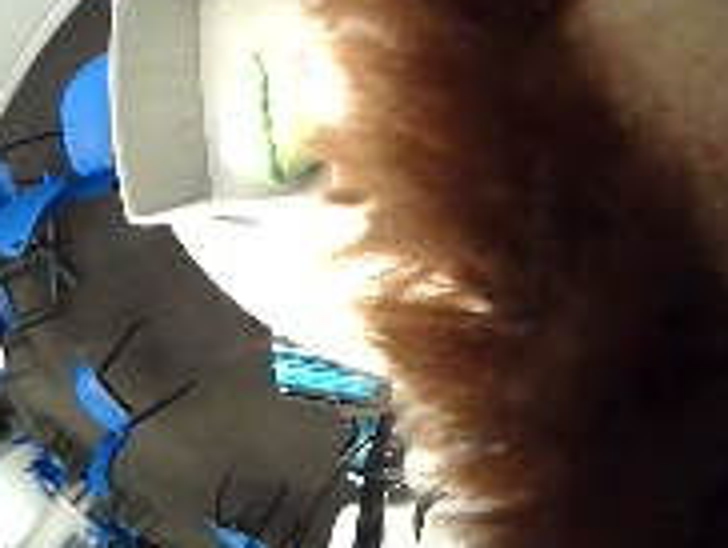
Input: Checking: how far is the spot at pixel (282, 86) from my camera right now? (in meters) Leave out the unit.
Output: 0.33
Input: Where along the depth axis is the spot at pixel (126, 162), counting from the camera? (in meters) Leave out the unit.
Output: 0.24
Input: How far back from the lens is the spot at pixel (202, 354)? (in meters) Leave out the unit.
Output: 1.59
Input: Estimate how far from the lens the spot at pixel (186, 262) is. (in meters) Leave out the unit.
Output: 1.41
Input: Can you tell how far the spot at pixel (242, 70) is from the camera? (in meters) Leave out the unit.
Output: 0.33
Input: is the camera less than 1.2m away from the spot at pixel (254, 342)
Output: no
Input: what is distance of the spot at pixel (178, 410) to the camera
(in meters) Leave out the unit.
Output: 1.82
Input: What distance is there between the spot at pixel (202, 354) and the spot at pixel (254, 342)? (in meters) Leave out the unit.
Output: 0.39
